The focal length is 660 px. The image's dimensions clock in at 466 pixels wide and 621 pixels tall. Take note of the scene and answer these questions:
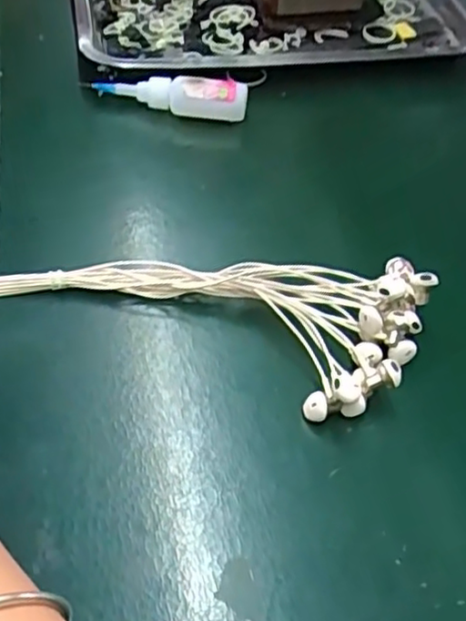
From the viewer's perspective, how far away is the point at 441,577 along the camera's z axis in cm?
29.8

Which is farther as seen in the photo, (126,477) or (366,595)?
(126,477)

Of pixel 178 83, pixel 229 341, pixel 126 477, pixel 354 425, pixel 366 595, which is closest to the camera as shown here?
pixel 366 595

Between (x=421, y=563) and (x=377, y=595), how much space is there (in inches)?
1.12

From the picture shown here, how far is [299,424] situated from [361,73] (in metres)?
0.374

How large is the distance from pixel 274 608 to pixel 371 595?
0.148ft

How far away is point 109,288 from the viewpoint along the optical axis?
0.407 metres

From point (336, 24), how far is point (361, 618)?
0.519m

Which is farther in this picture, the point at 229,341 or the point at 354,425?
the point at 229,341

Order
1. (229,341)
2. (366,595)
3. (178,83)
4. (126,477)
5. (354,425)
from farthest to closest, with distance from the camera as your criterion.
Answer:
(178,83) > (229,341) > (354,425) > (126,477) > (366,595)

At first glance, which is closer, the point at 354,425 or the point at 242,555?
the point at 242,555

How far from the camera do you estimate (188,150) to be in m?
0.556

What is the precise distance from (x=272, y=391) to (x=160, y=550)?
0.110 meters

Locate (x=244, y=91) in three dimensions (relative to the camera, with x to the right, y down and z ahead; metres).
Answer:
(0.008, -0.165, 0.541)

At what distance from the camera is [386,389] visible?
361 mm

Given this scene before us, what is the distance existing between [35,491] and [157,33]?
451 millimetres

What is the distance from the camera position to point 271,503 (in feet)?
1.044

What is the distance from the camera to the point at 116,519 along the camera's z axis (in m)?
0.305

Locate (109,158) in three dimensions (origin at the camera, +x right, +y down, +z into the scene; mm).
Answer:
(-97, -116, 537)

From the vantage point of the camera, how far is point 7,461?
0.322 m

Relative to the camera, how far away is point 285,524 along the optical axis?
1.023 ft

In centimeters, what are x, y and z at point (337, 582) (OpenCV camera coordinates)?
(4.8, 12.4, 29.2)

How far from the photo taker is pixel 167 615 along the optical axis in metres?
0.275
